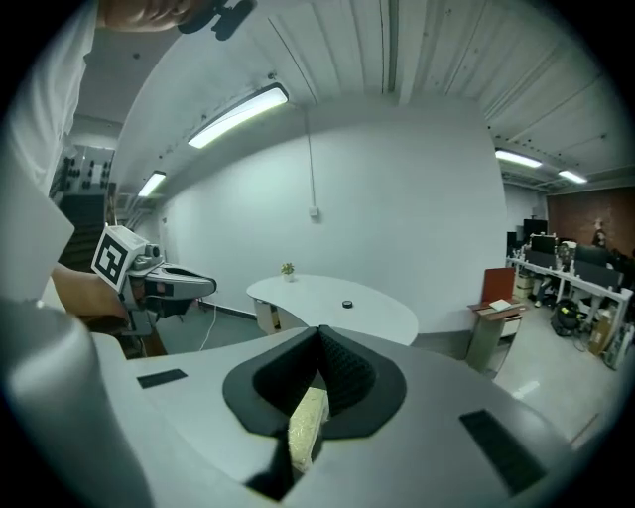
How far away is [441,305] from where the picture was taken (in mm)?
1158

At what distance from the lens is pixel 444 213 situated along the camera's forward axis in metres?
1.042

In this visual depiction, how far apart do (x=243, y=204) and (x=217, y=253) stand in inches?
34.47

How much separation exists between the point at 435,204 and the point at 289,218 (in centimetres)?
137.2

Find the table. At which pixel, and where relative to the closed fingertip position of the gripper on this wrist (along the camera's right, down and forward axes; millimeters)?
[327, 302], offset (50, 206, 662)

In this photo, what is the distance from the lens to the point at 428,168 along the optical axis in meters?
1.020

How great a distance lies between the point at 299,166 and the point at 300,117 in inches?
22.90

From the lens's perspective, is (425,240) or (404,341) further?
(425,240)

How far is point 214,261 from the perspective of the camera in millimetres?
2024

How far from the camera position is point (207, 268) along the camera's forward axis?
211.7 cm

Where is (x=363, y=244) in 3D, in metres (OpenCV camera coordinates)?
(0.395, -0.076, 1.323)

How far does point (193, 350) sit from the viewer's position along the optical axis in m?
1.205

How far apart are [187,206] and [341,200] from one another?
2.688 metres

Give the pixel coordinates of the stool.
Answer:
(307, 423)

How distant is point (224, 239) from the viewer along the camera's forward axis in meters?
1.876

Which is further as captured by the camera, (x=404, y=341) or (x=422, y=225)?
(x=422, y=225)

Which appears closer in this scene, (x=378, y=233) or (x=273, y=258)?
(x=378, y=233)

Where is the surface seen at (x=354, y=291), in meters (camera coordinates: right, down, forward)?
(0.213, 0.233, 0.889)

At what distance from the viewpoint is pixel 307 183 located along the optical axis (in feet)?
4.574
